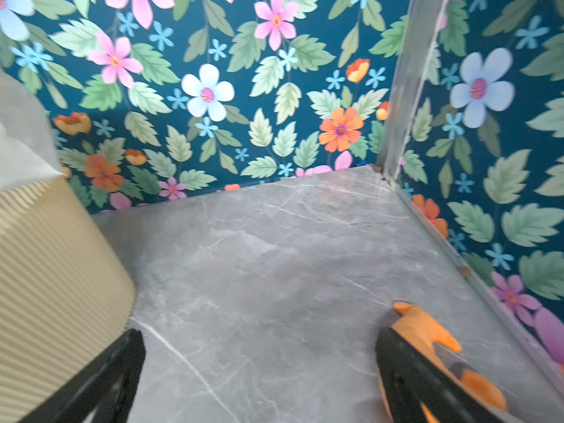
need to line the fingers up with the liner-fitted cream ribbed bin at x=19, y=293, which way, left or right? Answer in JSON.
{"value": "left"}
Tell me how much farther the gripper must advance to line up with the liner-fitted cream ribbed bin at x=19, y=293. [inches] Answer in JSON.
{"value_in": 2.7}
